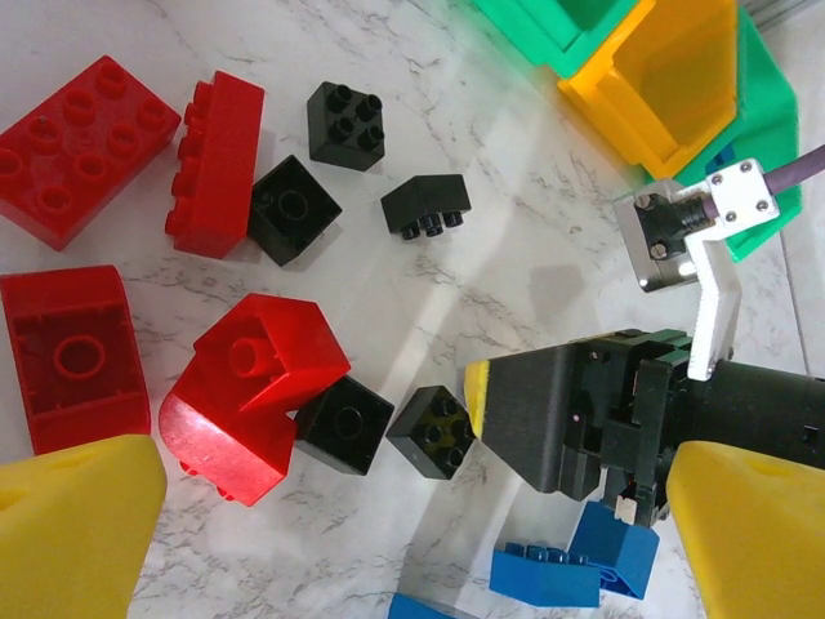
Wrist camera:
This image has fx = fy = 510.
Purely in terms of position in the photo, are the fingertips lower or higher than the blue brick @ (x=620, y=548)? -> Higher
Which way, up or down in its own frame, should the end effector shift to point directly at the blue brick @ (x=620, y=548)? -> Down
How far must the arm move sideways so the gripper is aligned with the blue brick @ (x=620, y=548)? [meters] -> 0.112 meters to the right
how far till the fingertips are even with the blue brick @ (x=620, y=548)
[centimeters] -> Around 10.8 centimeters
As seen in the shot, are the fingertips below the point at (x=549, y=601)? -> No
